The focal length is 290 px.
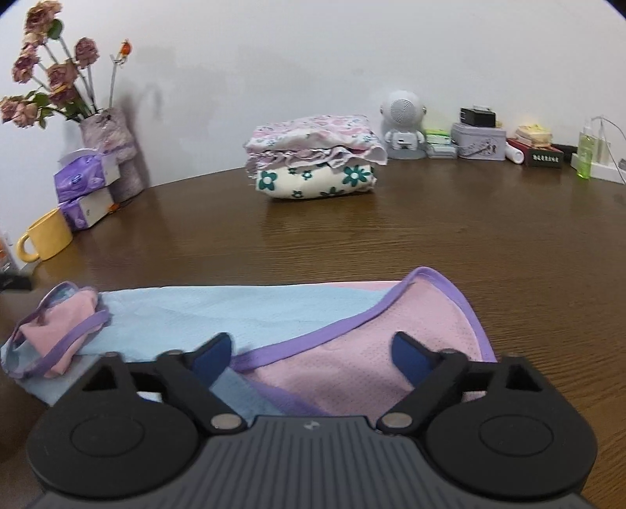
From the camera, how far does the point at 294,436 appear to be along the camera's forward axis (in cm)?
5.5

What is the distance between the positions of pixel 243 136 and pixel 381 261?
453 mm

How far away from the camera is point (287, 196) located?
36.3 cm

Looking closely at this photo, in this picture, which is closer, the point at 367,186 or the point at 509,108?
the point at 367,186

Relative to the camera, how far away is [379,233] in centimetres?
29.4

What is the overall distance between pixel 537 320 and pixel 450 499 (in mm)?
208

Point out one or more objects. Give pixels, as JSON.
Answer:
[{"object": "floppy pink-and-blue mesh garment", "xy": [352, 364]}]

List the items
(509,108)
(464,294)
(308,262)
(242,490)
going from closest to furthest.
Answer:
(242,490), (464,294), (308,262), (509,108)

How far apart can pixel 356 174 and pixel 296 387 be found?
0.28 metres

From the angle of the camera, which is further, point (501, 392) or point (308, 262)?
point (308, 262)

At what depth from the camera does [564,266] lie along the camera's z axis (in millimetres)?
224

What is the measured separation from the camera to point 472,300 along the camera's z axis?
0.673 feet

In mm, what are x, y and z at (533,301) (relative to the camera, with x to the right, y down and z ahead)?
(185, 30, 194)

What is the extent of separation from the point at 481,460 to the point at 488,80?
686mm

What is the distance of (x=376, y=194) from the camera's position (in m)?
0.38

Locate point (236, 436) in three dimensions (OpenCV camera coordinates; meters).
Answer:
(-0.017, 0.037, 0.054)

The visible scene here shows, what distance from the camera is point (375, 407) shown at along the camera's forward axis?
0.12 metres

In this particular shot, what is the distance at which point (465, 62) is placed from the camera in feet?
1.46
